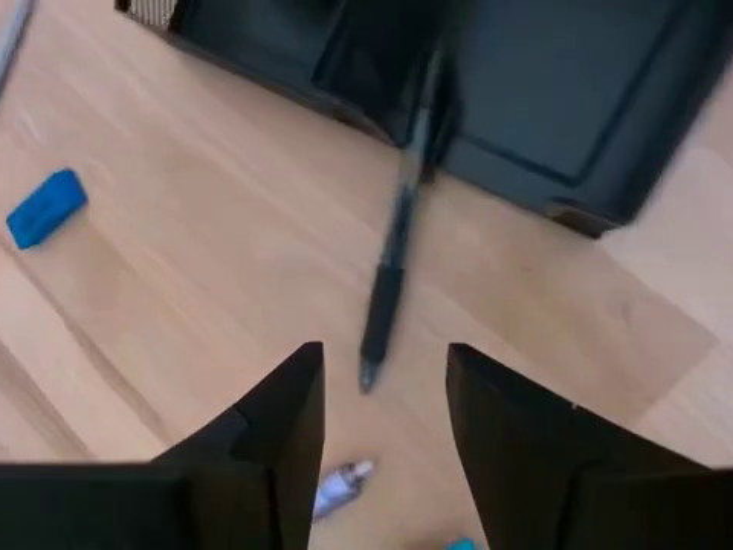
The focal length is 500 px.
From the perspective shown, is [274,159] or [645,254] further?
[274,159]

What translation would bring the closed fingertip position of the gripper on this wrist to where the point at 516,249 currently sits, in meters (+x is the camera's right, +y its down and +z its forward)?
(0.053, -0.029, 0.082)

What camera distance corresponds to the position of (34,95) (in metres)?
0.255

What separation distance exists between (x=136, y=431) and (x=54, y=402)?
0.056 meters

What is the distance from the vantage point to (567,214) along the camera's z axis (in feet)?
0.584

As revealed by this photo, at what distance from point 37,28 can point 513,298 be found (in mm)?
274

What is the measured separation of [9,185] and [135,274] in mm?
97

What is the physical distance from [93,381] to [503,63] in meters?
0.242

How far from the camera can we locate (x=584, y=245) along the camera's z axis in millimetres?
185

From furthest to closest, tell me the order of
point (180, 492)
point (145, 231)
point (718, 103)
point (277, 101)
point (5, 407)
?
1. point (5, 407)
2. point (145, 231)
3. point (277, 101)
4. point (718, 103)
5. point (180, 492)

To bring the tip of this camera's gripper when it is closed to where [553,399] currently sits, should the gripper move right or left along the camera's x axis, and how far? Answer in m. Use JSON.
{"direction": "right", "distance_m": 0.025}

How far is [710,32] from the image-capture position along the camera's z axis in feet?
0.559

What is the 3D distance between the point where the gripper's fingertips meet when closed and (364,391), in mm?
105

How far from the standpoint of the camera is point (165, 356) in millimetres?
237

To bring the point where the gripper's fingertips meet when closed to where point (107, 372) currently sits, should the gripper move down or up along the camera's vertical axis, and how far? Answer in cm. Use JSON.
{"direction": "down", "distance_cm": 3.0}

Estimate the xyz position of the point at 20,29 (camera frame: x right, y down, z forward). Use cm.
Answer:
(-18.5, -13.1, 25.5)

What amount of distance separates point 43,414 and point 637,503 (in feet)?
0.975

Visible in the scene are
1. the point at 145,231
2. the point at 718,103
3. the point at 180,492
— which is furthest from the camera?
the point at 145,231

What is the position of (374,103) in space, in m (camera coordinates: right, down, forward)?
(0.003, -0.064, 0.187)

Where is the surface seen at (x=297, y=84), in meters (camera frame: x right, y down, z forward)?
(-0.027, -0.074, 0.193)

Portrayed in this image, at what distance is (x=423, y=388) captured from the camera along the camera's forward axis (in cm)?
20.3

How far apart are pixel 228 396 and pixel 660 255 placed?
0.604ft

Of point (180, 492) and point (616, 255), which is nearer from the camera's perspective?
point (180, 492)

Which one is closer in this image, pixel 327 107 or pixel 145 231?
pixel 327 107

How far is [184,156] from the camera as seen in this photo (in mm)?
230

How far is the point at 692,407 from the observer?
0.585 ft

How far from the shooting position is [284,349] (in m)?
0.220
